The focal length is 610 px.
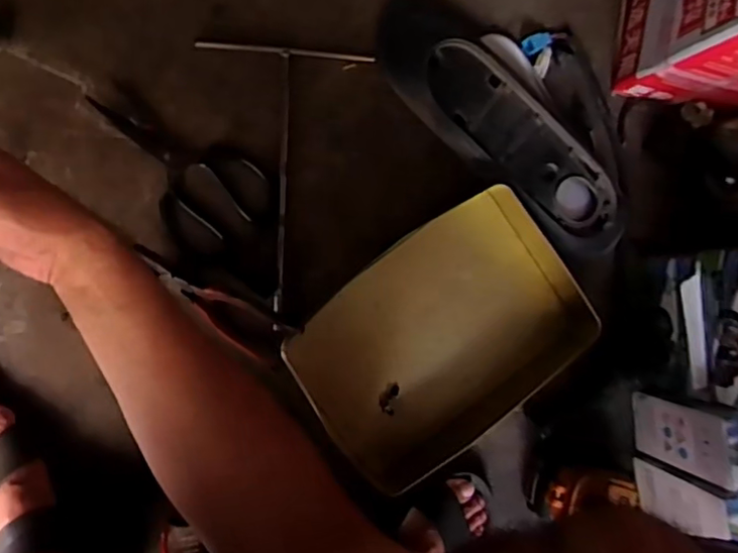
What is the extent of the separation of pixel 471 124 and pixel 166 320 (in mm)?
428

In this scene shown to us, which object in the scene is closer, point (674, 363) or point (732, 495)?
point (732, 495)

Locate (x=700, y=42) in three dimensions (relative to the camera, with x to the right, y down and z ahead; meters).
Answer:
(0.328, -0.232, 0.630)

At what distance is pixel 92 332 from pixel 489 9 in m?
0.582

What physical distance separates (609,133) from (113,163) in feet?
1.884

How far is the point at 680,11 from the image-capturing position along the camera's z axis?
0.659 meters

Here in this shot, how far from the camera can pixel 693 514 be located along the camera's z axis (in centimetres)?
68.8

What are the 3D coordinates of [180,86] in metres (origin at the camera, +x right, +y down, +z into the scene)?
(-0.200, -0.202, 0.630)

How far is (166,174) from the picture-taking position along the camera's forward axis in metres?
0.626

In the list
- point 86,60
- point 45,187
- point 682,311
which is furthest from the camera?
point 682,311

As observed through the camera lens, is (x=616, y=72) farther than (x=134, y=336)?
Yes

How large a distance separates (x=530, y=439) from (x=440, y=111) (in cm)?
39.1

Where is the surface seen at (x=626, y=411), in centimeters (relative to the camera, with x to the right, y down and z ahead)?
(31.1, 16.4, 76.3)

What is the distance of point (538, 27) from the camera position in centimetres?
72.7

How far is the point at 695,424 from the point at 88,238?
0.634m

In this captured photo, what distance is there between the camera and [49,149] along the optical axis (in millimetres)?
604

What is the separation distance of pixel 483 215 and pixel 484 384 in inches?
7.64

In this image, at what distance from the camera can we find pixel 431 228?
68.5cm

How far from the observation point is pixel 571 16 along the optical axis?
2.557 ft

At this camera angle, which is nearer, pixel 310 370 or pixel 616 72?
pixel 310 370

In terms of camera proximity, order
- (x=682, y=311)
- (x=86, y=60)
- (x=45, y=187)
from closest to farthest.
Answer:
(x=45, y=187)
(x=86, y=60)
(x=682, y=311)

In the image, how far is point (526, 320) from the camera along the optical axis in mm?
710

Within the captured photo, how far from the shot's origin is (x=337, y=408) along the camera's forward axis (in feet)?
2.250
